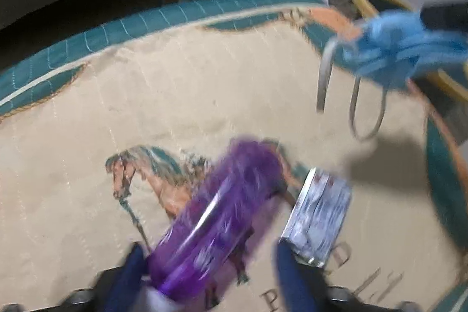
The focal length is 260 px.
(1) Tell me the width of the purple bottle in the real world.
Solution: Around 3.1 cm.
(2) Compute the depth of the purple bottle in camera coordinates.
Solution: Around 11.7 cm.
